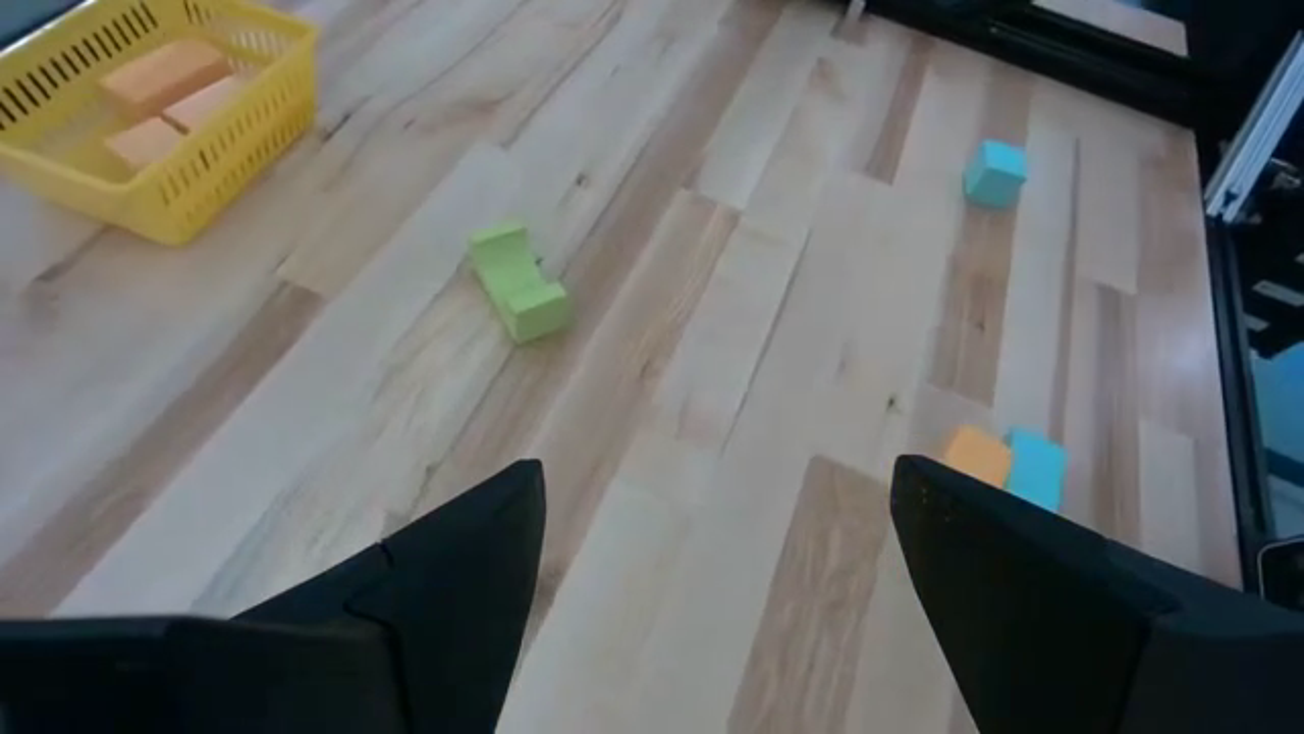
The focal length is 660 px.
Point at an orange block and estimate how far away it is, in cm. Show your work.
Position in the image: (981, 457)
Opposite edges: (949, 441), (1009, 468)
Size in the image = √((1009 − 949)² + (468 − 441)²) = 66 px
Real size ≈ 3.2 cm
Distance = focal length × real size ÷ size in the image = 660 × 3.2 ÷ 66 = 32.0 cm
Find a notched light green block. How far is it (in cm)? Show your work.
Position in the image: (532, 302)
Opposite edges: (491, 229), (548, 332)
Size in the image = √((548 − 491)² + (332 − 229)²) = 118 px
Real size ≈ 6.4 cm
Distance = focal length × real size ÷ size in the image = 660 × 6.4 ÷ 118 = 35.8 cm
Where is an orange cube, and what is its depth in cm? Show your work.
Position in the image: (147, 141)
Opposite edges: (119, 156), (173, 129)
Size in the image = √((173 − 119)² + (156 − 129)²) = 60 px
Real size ≈ 2.9 cm
Distance = focal length × real size ÷ size in the image = 660 × 2.9 ÷ 60 = 31.9 cm
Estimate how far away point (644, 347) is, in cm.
36.2
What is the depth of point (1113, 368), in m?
0.41
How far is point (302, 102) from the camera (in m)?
0.39
